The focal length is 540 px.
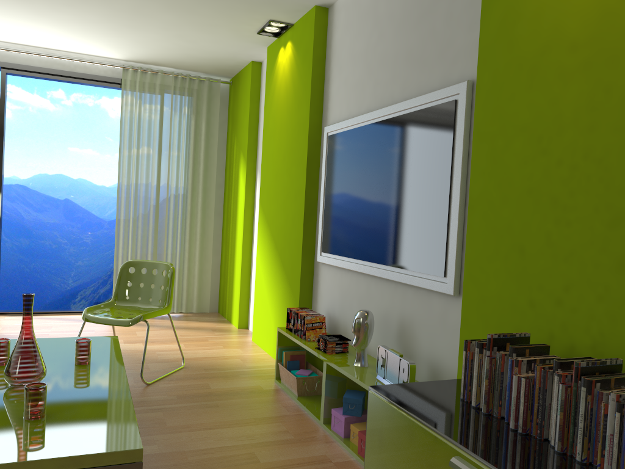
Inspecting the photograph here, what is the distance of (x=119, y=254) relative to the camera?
18.5 ft

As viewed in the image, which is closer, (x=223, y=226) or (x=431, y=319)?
(x=431, y=319)

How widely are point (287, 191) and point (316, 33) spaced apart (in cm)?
117

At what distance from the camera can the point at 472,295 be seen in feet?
7.03

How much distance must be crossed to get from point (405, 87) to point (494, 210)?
1077mm

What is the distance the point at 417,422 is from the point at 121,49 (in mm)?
4754

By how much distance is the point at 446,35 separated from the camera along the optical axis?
2542 mm

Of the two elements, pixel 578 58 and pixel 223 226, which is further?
pixel 223 226

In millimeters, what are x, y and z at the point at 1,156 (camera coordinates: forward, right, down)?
(5314, -3053, -764)

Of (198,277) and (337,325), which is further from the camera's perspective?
(198,277)

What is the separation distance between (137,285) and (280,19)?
2.27 m

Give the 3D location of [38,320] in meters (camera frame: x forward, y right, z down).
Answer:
(5.25, -2.66, 0.83)

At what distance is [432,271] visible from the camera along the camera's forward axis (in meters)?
2.52

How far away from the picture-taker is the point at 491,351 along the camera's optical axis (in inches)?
65.6

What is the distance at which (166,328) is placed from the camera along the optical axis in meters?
5.19

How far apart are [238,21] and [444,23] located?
2.15m

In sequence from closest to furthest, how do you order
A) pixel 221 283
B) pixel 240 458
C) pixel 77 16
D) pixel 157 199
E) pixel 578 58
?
pixel 578 58 < pixel 240 458 < pixel 77 16 < pixel 157 199 < pixel 221 283

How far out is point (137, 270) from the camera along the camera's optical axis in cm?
402

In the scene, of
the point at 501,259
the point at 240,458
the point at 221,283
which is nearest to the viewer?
the point at 501,259

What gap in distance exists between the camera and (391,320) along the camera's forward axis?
2.89 meters

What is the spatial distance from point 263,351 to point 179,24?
2.76 m

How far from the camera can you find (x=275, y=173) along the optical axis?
14.7ft

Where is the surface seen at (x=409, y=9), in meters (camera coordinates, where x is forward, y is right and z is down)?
(2.85, 0.51, -1.19)
